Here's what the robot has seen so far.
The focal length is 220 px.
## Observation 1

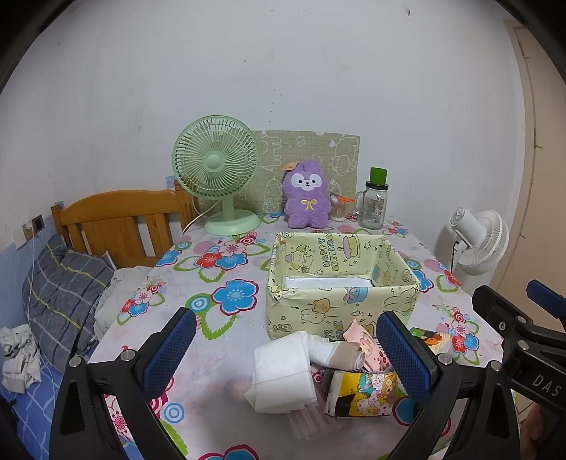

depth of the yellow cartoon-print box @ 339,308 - 24.4 cm.
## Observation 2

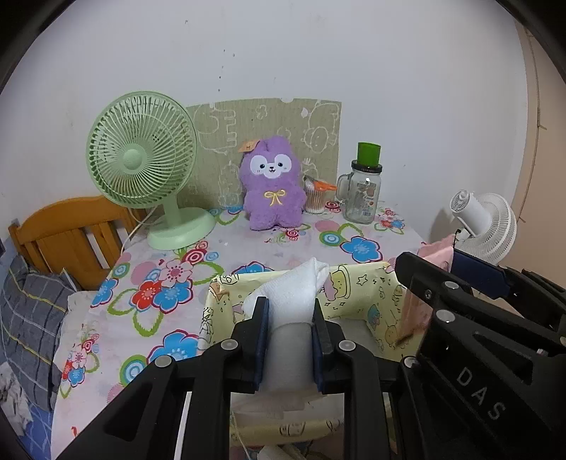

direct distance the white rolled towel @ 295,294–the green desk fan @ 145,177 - 32.8 cm.
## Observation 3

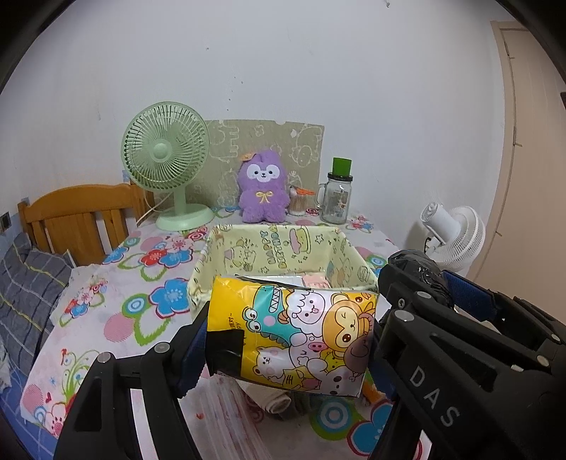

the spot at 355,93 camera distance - 55.7 cm.
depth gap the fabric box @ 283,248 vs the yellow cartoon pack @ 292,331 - 25.1 cm.
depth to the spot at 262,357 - 8.2 cm.
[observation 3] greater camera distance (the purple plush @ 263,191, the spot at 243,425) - The purple plush @ 263,191.
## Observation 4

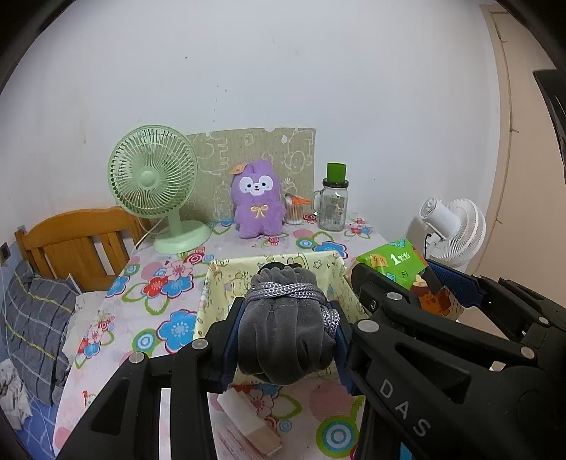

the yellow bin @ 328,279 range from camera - 34.1 cm.
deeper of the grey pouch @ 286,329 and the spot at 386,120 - The spot at 386,120.
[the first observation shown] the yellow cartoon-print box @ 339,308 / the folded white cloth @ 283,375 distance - 10.1 cm.
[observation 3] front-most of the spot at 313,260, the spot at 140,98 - The spot at 313,260.
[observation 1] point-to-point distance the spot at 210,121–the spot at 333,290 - 44.4 cm.
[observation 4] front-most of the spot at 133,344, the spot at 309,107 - The spot at 133,344.
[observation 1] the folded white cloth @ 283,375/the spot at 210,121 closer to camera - The folded white cloth @ 283,375.
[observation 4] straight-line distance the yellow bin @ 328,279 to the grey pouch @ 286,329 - 26.7 cm.
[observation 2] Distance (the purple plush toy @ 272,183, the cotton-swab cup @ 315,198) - 12.4 cm.
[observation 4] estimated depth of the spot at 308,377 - 24.7 cm.
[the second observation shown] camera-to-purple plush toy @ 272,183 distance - 44.0 cm.
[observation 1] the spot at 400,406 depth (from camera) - 16.1 cm.
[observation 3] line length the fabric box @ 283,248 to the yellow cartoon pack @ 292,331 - 25.4 cm.
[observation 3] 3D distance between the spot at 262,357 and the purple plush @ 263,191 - 51.6 cm.
